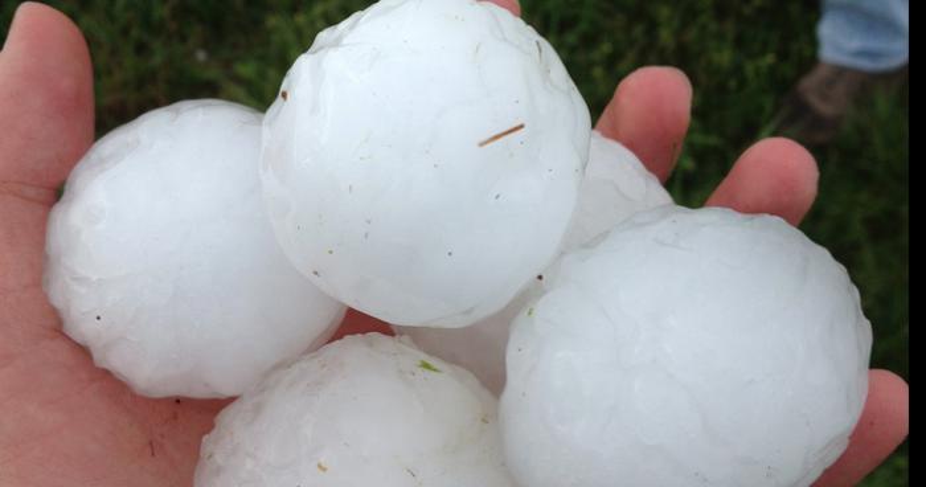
What's the as-the-crow-flies distance from the brown boot located at (x=830, y=101) to the point at (x=685, y=257)?
Answer: Approx. 1.07 metres.
Estimate depth: the point at (x=541, y=4).
Answer: Approx. 2.72 metres.
Check which of the point at (x=685, y=257) and the point at (x=207, y=69) is farther from the camera.
Answer: The point at (x=207, y=69).
Calculate the distance from the point at (x=541, y=4) to the point at (x=207, y=69).
Answer: Approx. 0.58 metres.
